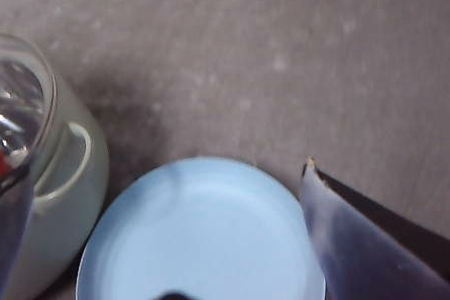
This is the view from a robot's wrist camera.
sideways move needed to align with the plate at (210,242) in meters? Right 0.008 m.
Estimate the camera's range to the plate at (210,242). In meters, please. About 0.086 m.
